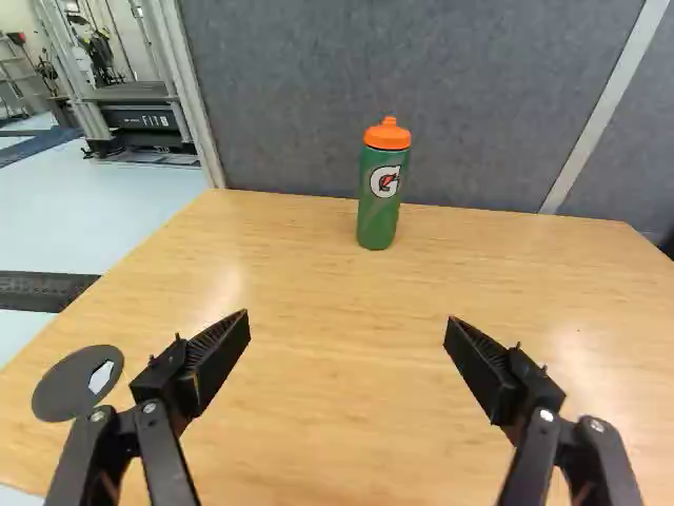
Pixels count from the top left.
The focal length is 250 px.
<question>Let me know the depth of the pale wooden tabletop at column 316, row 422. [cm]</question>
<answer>The depth of the pale wooden tabletop at column 316, row 422 is 25.8 cm.</answer>
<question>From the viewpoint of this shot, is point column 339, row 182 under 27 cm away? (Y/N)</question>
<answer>N</answer>
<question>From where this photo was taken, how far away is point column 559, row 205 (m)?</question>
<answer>Along the camera's viewing axis, point column 559, row 205 is 0.608 m out.</answer>
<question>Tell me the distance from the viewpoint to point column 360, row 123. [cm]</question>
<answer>Seen from the camera, point column 360, row 123 lies at a depth of 55.2 cm.</answer>
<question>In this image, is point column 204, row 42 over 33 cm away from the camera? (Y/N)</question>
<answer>Y</answer>
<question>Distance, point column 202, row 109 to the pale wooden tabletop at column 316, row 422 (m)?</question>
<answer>The distance of point column 202, row 109 from the pale wooden tabletop at column 316, row 422 is about 0.651 m.</answer>
